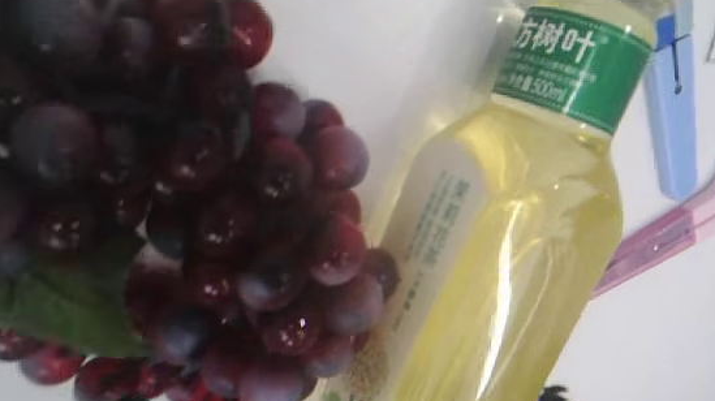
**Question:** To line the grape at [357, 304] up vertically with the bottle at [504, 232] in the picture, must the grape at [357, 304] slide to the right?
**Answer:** yes

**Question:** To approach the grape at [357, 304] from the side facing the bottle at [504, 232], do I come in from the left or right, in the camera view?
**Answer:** right

